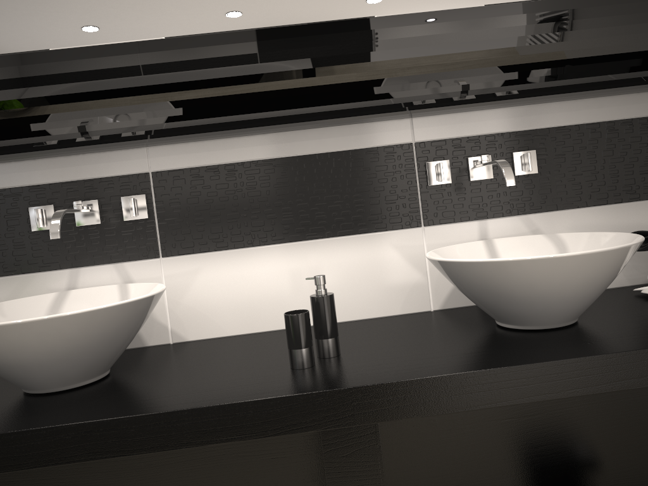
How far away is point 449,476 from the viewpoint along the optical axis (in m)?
1.68

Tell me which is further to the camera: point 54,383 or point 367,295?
point 367,295

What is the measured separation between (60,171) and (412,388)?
1.29m

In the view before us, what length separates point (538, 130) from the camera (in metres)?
1.85

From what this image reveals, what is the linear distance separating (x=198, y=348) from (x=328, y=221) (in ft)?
1.86

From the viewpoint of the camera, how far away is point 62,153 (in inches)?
68.4

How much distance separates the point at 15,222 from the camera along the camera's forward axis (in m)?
1.78

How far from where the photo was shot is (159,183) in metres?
1.80

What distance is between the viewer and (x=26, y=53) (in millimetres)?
1521

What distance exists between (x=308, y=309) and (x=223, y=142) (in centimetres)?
61

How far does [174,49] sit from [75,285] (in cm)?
82

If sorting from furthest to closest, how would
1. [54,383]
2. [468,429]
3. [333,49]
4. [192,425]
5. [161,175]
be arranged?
[161,175] → [468,429] → [333,49] → [54,383] → [192,425]

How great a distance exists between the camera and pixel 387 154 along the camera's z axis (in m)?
1.83

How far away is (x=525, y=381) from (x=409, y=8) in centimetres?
102

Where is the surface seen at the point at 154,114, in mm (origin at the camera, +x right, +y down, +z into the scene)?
(-486, -314, 1604)

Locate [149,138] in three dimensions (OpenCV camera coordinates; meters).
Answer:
(-0.53, -0.26, 1.70)

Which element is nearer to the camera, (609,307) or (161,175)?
(609,307)

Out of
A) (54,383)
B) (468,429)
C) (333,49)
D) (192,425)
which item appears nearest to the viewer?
(192,425)

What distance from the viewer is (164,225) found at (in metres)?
1.80

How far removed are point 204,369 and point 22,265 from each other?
30.4 inches

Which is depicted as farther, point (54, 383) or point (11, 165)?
point (11, 165)

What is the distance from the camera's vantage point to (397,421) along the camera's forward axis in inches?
65.7

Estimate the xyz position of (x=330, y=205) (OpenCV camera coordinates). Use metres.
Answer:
(0.02, -0.06, 1.83)
